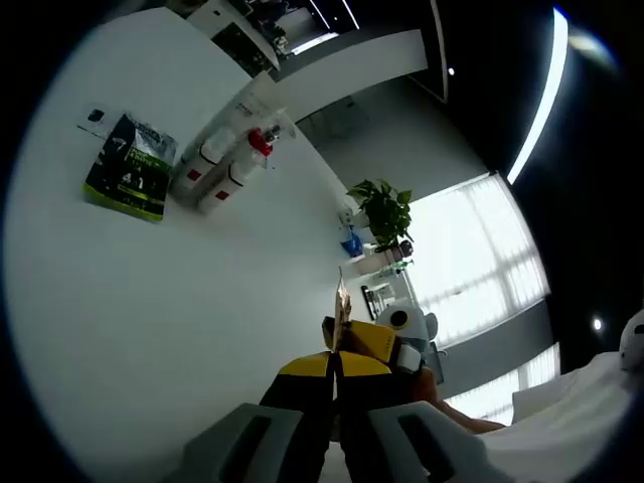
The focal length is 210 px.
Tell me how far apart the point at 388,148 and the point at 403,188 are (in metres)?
0.640

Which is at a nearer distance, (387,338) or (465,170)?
(387,338)

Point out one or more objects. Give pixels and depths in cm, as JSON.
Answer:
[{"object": "white table", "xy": [181, 303], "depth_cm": 18.9}]

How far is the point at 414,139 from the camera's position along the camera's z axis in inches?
94.92

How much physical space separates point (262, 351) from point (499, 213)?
107.91 inches

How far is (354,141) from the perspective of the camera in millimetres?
2697

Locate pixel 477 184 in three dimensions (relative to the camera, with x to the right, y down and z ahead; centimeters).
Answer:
(179.4, -86.2, 206.2)

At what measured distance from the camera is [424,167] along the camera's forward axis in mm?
2324

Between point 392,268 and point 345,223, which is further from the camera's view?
point 392,268

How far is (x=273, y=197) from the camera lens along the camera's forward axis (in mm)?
485

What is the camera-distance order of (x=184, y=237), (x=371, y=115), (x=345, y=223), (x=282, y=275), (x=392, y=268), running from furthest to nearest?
(x=371, y=115)
(x=392, y=268)
(x=345, y=223)
(x=282, y=275)
(x=184, y=237)

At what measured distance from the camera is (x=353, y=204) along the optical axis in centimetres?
164.3

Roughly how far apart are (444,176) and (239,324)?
269.0 cm

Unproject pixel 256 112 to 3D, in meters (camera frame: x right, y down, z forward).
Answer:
(-0.089, -0.168, 0.198)

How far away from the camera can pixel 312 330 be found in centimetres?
42.0

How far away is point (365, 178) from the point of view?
2.576 m

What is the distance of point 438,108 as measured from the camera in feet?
7.663

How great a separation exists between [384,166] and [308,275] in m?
2.437
